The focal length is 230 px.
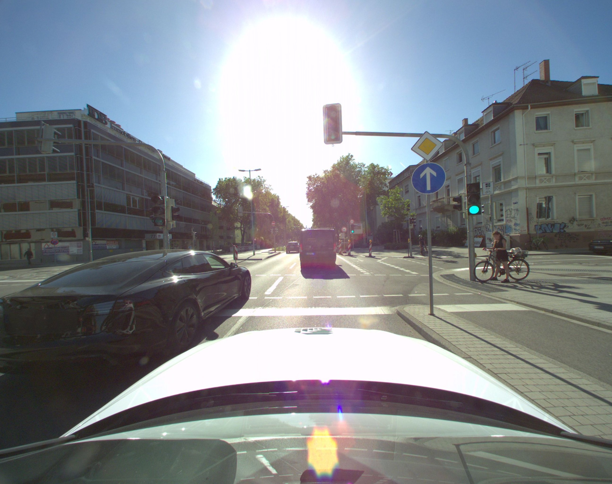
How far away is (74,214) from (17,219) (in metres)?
7.01

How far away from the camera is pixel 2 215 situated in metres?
27.0

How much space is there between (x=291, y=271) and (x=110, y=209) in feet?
106

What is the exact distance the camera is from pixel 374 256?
19.7 m

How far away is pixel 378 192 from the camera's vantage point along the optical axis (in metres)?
48.7

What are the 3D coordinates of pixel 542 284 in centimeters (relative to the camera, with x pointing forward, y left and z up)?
(689, -701, -129)

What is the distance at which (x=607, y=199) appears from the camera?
18.3m

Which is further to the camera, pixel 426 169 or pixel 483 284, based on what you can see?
pixel 483 284

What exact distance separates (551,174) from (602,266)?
1252cm

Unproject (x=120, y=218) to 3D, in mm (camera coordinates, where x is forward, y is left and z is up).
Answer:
(31700, 26284, 3061)

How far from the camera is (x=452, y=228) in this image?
2576 cm

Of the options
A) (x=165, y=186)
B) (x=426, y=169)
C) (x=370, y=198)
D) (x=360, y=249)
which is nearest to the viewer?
(x=426, y=169)

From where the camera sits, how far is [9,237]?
1073 inches

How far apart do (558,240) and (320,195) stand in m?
35.2

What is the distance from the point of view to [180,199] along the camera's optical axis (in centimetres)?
4675

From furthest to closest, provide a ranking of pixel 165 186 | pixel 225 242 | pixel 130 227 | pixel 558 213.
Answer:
pixel 225 242 → pixel 130 227 → pixel 558 213 → pixel 165 186

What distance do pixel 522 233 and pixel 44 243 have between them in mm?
50399

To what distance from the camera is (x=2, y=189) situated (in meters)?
27.1

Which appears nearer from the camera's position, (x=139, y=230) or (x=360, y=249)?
(x=360, y=249)

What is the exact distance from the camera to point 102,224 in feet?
95.0

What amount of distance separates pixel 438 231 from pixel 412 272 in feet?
80.3

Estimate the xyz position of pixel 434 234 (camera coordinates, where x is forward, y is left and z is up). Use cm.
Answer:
(2998, -1630, 80)

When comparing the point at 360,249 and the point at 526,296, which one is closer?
the point at 526,296
